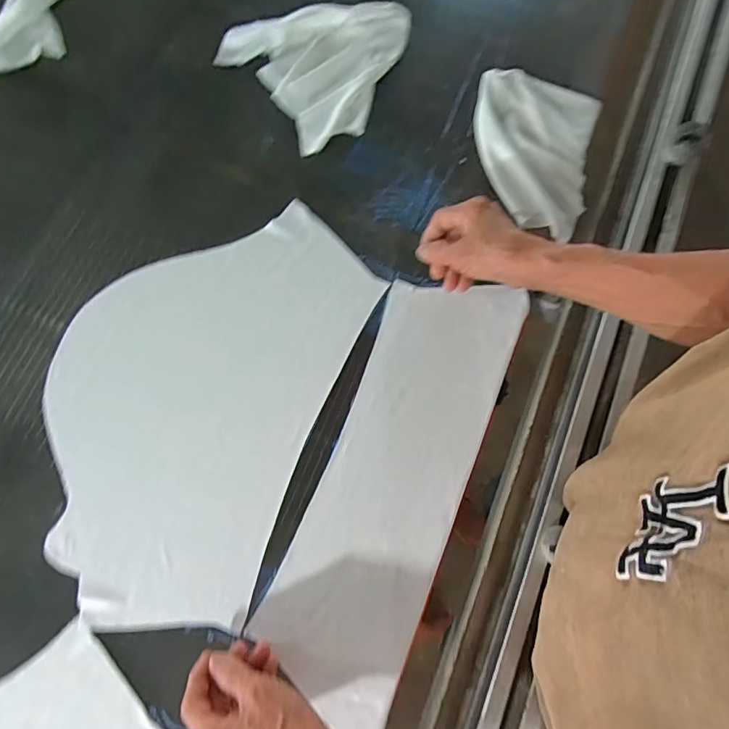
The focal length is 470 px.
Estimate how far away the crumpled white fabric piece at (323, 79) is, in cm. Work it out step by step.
Endpoints: (214, 57), (402, 56)
Actual size: about 23.8 cm
Size in the image = sqrt((402 - 214)^2 + (57 - 56)^2) = 188 px
Depth = focal length * actual size / size in the image = 470 * 23.8 / 188 = 59.5 cm
